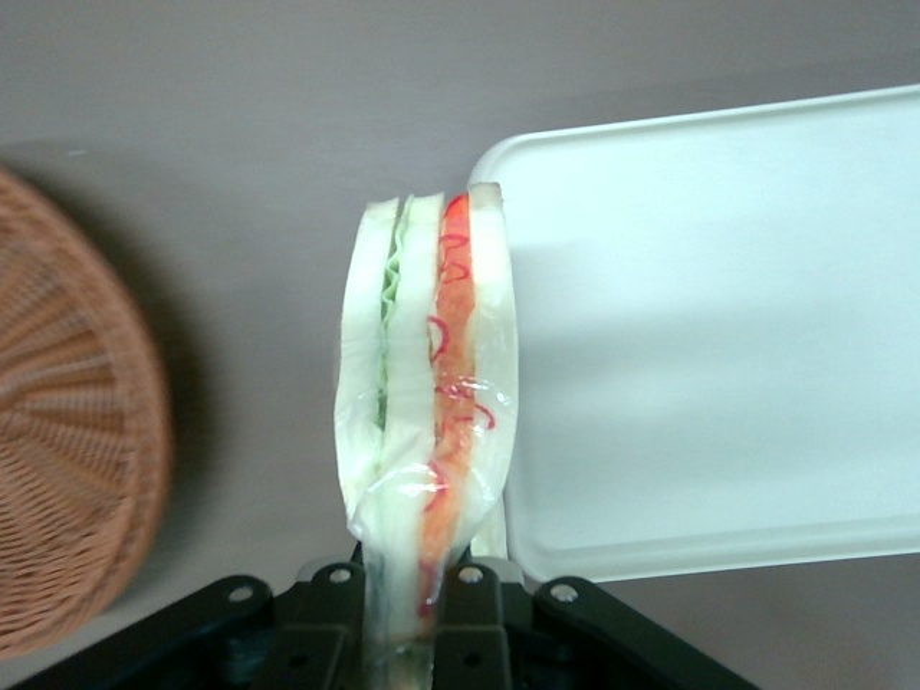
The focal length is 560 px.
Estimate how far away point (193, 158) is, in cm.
31.3
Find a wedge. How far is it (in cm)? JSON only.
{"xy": [427, 411], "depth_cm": 13.3}
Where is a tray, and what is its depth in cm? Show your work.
Position in the image: (720, 358)
Edges: (693, 116), (741, 566)
Span in the image = sqrt((741 - 693)^2 + (566 - 116)^2) = 453 px
Real span ≈ 26.9 cm
Depth = focal length * real span / span in the image = 560 * 26.9 / 453 = 33.3 cm
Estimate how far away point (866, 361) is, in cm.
32.2
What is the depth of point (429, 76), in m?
0.30
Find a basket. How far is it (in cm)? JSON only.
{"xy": [63, 460], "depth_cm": 33.6}
